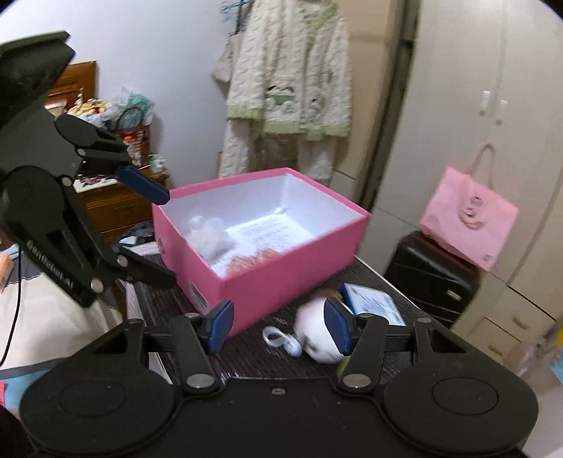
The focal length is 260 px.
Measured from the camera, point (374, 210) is 44.0 inches away.
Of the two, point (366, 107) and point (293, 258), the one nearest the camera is point (293, 258).
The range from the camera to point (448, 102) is 29.8 inches.
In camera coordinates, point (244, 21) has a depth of 43.5 inches.
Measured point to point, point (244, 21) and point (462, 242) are 57.6 inches apart.
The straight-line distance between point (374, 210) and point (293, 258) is 35.4 inches.
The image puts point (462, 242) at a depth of 29.5 inches.
